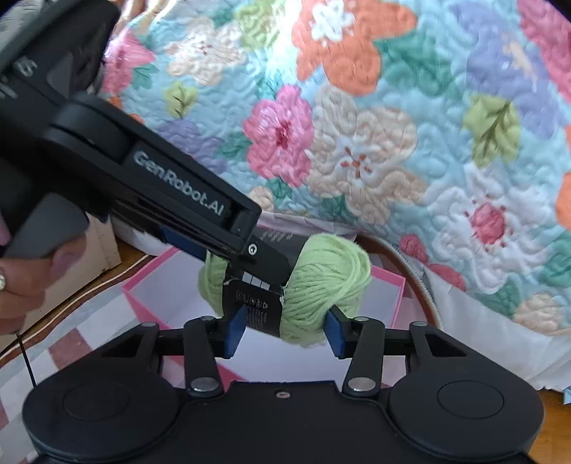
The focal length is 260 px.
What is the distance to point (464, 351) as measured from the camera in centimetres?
6.4

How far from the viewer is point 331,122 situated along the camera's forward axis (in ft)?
0.90

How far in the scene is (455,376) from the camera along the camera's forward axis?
0.05m

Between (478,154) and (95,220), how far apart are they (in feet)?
1.78

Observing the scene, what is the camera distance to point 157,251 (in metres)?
0.47

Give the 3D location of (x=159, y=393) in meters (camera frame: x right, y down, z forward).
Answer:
(-0.029, 0.034, 0.050)

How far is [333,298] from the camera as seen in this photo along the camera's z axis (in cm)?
13.0

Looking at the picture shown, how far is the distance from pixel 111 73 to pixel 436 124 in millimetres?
514

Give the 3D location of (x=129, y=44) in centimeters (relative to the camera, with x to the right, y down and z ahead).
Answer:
(-28.3, -37.2, 31.7)

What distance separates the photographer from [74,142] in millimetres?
56

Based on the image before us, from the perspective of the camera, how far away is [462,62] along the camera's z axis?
0.497ft

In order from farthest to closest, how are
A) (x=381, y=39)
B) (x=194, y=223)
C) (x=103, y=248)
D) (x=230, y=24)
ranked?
(x=103, y=248), (x=230, y=24), (x=381, y=39), (x=194, y=223)

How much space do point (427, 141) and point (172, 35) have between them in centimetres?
44.8

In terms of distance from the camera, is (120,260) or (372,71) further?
(120,260)

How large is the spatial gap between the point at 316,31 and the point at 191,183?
28.1 centimetres

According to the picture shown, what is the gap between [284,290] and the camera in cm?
13.6

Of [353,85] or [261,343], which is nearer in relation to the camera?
[353,85]

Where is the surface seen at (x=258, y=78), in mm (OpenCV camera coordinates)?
(-39, -267, 360)

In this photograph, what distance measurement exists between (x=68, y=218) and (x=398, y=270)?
350mm

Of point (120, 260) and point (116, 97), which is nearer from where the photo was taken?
point (116, 97)

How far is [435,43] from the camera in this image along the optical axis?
0.520ft

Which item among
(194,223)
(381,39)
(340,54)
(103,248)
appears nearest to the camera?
(194,223)
